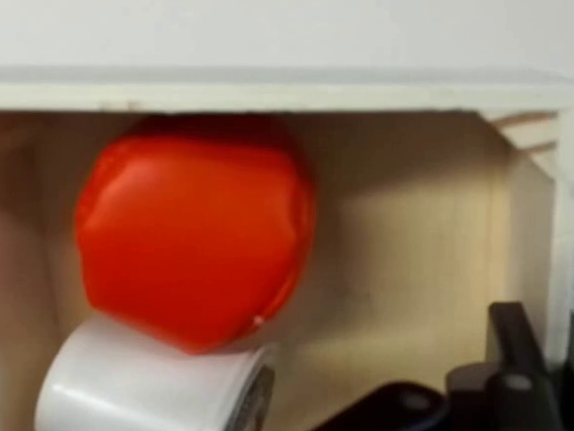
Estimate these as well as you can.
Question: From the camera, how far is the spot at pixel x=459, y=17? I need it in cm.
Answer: Around 28.6 cm.

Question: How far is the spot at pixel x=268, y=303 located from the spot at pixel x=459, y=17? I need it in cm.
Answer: Around 18.3 cm.

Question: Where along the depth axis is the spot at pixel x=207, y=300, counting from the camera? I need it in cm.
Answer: Around 14.7 cm.

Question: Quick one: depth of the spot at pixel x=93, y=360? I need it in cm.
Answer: Around 16.6 cm.

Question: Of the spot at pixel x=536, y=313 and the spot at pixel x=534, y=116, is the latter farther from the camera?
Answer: No.

